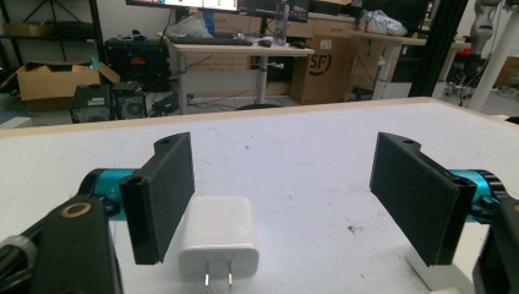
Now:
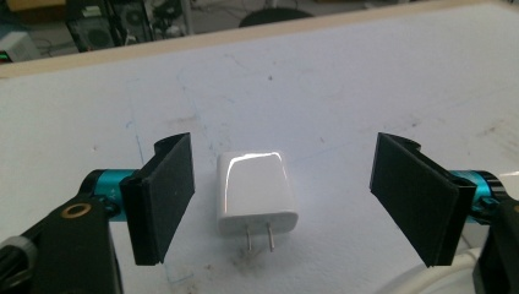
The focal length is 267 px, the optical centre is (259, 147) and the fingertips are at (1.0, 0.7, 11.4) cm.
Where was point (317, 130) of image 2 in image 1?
[286, 189]
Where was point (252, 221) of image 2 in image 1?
[213, 257]
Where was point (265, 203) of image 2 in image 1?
[227, 240]
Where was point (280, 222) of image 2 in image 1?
[242, 261]
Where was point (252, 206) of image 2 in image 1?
[214, 242]
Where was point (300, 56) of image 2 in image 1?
[275, 132]
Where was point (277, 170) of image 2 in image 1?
[243, 210]
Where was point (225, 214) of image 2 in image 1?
[187, 247]
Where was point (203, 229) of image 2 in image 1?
[163, 272]
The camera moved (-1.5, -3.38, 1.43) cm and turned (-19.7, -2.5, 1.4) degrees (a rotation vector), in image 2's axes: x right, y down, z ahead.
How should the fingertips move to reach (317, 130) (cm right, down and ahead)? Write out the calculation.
In image 1: (286, 189)
Lens distortion: small
Without the rotation = (286, 189) rotated by (19.7, 2.5, -1.4) degrees = (298, 95)
Shift in y = 95 - 130 = -35 px
Pixels from centre = 95 - 147 = -52 px
Depth = (focal length · move down - pixels from centre · move ahead) / shift = (267 · (-3.38) - (-52) · 1.43) / (-35) = (-902.46 - (-74.36)) / (-35) = -828.1 / (-35) = 23.7 cm
Right of the camera = (x - centre x) · depth / focal length = (317 - 259) · 23.7 / 267 = 5.1 cm
Down from the camera = (y - centre y) · depth / focal length = (130 - 147) · 23.7 / 267 = -1.5 cm
Offset = (right, down, depth) - fingertips = (5.1, -1.5, 23.7) - (1.0, 0.7, 11.4) = (4.1, -2.2, 12.3) cm
Between the fingers? no
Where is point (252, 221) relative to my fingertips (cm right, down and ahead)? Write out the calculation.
In image 1: (213, 257)
Lens distortion: small
Without the rotation = (213, 257) rotated by (19.7, 2.5, -1.4) degrees = (229, 160)
Shift in y = 160 - 221 = -61 px
Pixels from centre = 160 - 147 = 13 px
Depth = (focal length · move down - pixels from centre · move ahead) / shift = (267 · (-3.38) - 13 · 1.43) / (-61) = (-902.46 - 18.59) / (-61) = -921.05 / (-61) = 15.1 cm
Right of the camera = (x - centre x) · depth / focal length = (252 - 259) · 15.1 / 267 = -0.4 cm
Down from the camera = (y - centre y) · depth / focal length = (221 - 147) · 15.1 / 267 = 4.2 cm
Offset = (right, down, depth) - fingertips = (-0.4, 4.2, 15.1) - (1.0, 0.7, 11.4) = (-1.4, 3.5, 3.7) cm
Between the fingers? no
